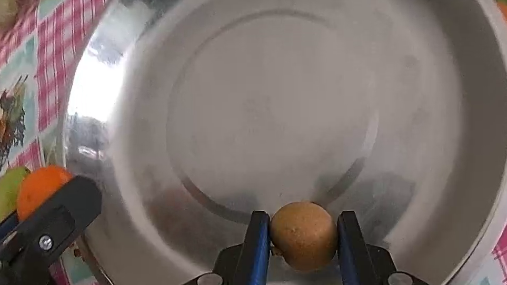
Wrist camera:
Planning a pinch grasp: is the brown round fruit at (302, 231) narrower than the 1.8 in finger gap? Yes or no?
yes
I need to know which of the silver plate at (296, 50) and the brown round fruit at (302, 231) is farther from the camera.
From the camera's viewpoint, the farther of the silver plate at (296, 50) and the brown round fruit at (302, 231) is the silver plate.
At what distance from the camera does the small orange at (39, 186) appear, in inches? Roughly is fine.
Looking through the camera, the small orange at (39, 186) is about 4 in away.
